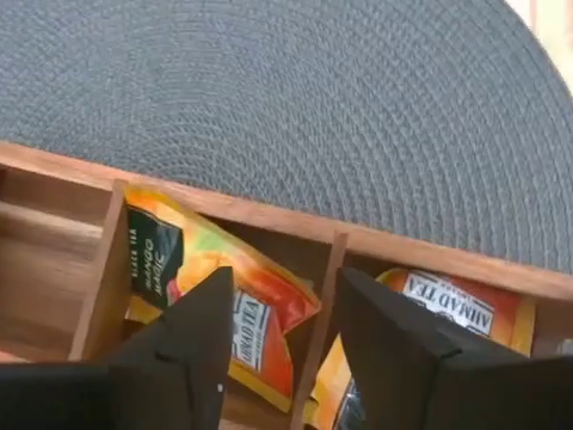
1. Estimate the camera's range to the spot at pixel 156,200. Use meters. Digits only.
0.126
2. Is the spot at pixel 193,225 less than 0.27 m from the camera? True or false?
true
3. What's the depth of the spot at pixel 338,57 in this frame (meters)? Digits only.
0.186
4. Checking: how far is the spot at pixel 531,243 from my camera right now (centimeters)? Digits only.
17.7
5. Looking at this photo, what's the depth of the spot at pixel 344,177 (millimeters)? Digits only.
180
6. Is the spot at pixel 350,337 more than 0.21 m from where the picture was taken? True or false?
false
